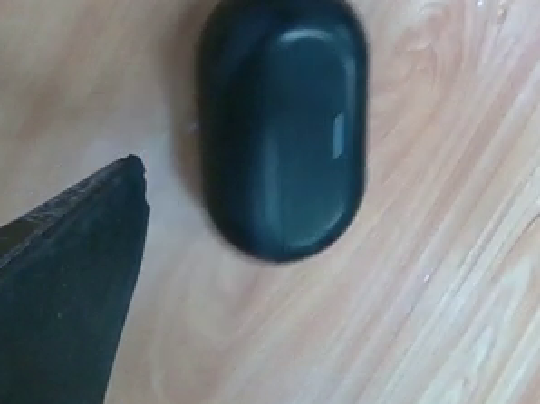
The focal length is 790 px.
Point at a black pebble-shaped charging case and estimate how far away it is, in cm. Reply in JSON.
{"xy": [283, 116], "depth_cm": 16.5}
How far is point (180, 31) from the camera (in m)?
0.17
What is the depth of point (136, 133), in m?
0.17
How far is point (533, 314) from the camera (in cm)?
26.1
